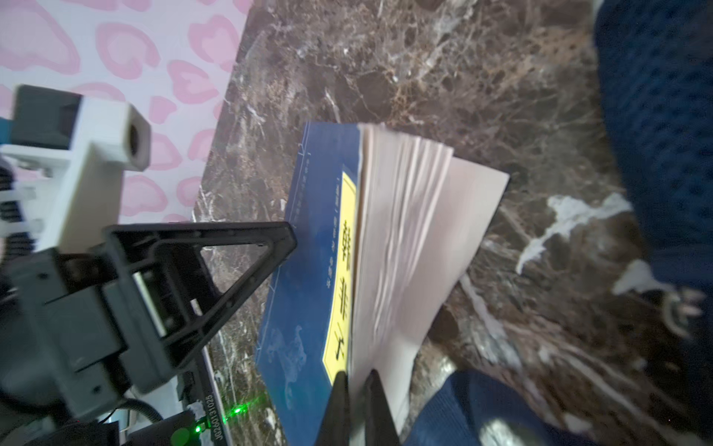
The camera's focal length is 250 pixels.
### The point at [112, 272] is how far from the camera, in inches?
4.7 in

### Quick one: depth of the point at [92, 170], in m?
0.130 m

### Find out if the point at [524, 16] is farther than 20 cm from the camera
No

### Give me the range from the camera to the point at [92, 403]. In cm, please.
9.5 cm

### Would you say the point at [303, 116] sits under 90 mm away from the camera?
No

